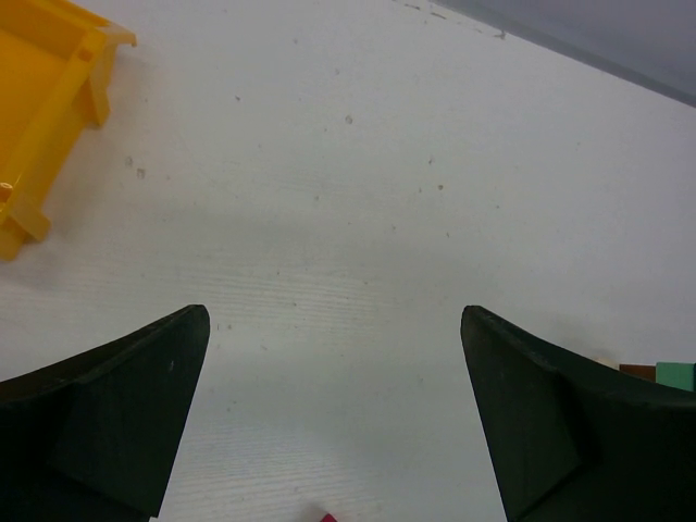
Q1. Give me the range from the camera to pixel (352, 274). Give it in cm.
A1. 36.2 cm

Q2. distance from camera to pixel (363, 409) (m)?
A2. 0.346 m

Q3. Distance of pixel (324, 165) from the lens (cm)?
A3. 36.8 cm

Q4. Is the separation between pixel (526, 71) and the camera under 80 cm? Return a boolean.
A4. True

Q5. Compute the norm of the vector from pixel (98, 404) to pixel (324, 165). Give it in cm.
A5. 30.8 cm

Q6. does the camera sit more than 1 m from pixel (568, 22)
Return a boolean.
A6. False

